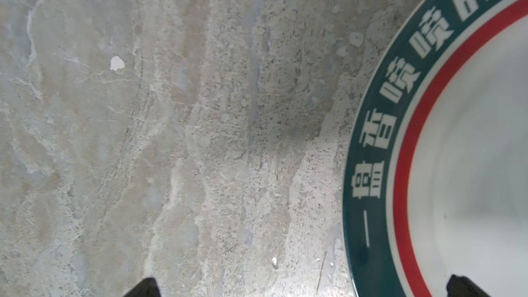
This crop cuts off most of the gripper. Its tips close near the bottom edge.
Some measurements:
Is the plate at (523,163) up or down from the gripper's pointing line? up
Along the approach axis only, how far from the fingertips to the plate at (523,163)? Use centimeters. about 4.0 cm
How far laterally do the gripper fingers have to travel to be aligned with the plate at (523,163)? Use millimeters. right by 93 mm
